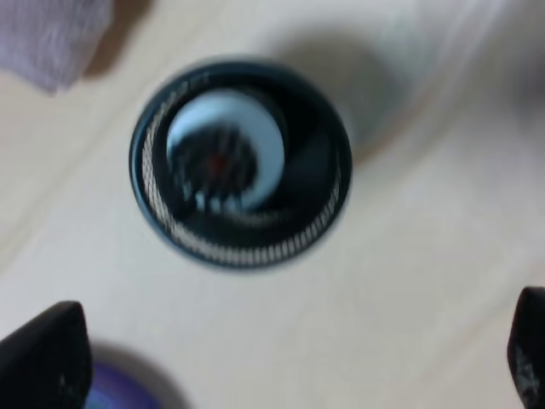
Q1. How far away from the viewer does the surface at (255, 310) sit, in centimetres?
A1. 32.7

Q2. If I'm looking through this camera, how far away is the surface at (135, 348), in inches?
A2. 13.3

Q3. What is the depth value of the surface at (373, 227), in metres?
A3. 0.311

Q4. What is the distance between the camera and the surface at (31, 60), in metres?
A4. 0.239

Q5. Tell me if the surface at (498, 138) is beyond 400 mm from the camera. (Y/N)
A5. N

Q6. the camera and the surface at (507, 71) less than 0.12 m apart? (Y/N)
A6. N

